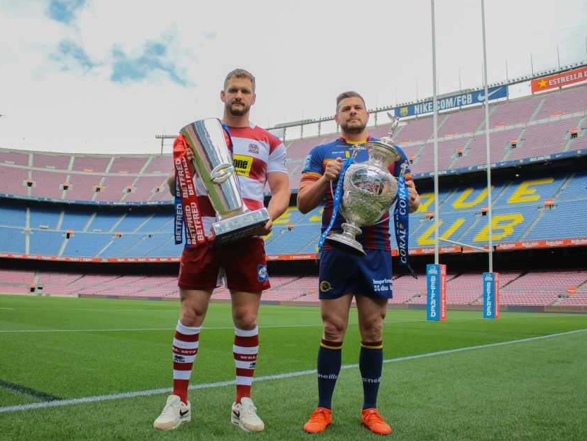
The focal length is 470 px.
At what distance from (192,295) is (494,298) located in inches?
596

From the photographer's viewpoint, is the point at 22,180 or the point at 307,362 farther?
the point at 22,180

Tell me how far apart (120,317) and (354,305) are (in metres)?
16.0

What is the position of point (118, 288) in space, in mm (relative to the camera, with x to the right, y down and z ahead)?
(-13574, 5251, 35742)

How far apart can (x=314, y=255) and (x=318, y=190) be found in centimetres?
2694

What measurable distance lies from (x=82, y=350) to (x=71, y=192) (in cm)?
4061

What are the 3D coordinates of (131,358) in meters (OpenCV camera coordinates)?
(-1.73, 1.47, 4.91)

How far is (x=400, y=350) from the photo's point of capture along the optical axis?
21.3 ft

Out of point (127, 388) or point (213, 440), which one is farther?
point (127, 388)

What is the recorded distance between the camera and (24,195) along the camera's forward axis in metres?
39.2

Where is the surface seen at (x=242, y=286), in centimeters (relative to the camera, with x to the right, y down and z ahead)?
(-30, 39, 274)

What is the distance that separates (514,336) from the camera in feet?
28.2

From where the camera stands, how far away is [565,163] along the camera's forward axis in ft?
94.1

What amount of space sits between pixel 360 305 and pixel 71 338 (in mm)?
5097

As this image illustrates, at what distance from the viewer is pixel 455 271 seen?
95.4 ft

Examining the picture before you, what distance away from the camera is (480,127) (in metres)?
35.2

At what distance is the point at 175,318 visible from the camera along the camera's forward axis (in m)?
11.9

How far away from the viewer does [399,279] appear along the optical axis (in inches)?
1181

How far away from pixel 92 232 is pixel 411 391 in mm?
41497

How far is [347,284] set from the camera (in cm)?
278

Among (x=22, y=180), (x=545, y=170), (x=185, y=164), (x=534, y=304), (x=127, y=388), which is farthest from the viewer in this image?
(x=22, y=180)

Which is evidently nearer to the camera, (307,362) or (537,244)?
(307,362)

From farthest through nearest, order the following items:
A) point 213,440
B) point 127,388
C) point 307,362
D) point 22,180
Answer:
point 22,180 → point 307,362 → point 127,388 → point 213,440
